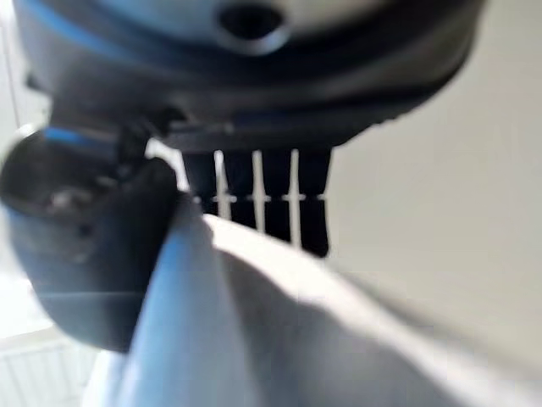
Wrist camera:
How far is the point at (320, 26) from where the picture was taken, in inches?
1.8
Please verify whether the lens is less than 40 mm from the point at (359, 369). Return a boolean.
False
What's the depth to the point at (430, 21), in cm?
4.5
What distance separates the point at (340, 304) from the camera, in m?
0.092
